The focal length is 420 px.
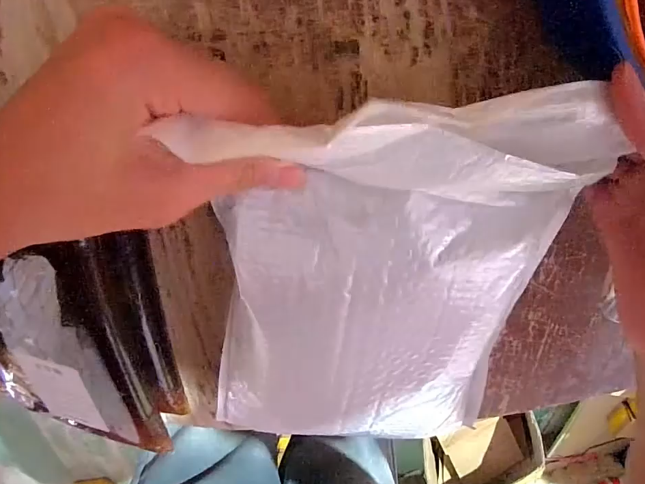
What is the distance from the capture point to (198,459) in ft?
1.459

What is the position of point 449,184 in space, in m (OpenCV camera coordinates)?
(0.055, -0.024, 0.174)

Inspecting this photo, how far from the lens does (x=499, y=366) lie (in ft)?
0.896

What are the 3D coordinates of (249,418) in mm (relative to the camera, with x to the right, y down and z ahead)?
(-46, 119, 263)

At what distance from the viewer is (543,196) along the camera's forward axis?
17.9 centimetres

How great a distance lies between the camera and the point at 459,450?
126.1 centimetres

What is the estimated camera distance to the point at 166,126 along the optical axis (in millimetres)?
118

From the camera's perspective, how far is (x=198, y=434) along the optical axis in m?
0.476

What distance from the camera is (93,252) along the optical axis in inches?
6.41

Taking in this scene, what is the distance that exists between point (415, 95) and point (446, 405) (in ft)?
0.563

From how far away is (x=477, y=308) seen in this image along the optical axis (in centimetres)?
18.2

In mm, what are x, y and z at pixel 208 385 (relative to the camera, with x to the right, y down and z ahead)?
(-78, 102, 276)

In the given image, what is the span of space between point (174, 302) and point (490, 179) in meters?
0.187

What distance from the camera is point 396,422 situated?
233 millimetres
